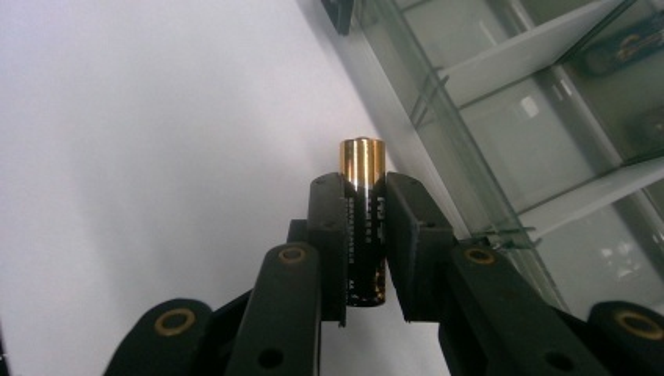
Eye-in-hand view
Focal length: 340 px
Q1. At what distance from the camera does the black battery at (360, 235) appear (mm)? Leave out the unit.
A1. 89

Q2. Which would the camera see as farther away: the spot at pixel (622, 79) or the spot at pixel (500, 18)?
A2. spot at pixel (500, 18)

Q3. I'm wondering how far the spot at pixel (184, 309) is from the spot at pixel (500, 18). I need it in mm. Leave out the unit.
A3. 154

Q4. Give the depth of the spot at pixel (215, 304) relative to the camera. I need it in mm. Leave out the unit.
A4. 127

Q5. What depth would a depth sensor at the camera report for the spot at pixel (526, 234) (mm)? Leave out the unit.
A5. 84

